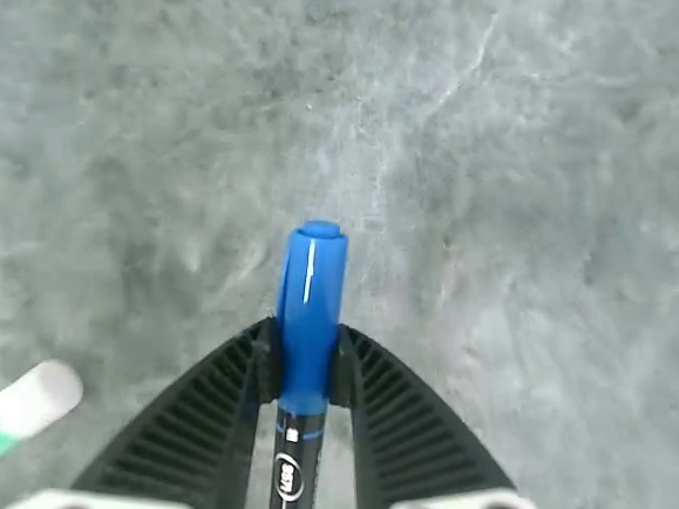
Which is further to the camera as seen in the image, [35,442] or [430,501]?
[35,442]

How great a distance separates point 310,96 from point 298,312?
0.258ft

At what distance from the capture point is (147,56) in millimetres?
171

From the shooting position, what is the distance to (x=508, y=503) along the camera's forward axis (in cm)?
7.7

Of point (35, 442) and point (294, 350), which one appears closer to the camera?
point (294, 350)

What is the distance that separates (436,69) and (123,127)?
0.340ft

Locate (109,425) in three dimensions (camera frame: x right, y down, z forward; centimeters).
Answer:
(-8.8, 6.5, 20.3)

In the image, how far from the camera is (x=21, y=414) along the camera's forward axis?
0.612ft

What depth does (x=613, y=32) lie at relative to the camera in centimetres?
16.1

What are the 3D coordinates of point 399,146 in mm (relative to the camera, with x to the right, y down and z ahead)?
(19, -35, 172)

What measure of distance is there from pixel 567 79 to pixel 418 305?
86 mm

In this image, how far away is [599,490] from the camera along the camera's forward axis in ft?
0.643

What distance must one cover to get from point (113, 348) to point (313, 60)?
0.125 meters

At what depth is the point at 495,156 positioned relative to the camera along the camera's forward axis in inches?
6.73

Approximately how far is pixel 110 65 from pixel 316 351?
0.118m

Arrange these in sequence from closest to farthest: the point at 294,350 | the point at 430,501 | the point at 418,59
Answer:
the point at 430,501 < the point at 294,350 < the point at 418,59

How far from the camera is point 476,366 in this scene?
0.188 m

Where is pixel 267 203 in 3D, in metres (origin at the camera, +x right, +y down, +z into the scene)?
(-0.024, -0.017, 0.179)

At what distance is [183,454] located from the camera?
0.088m

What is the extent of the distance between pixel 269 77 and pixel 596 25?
0.334 ft

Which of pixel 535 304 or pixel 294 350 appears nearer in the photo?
pixel 294 350

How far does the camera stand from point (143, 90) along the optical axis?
0.569 ft

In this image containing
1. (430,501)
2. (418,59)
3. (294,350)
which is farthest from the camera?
(418,59)
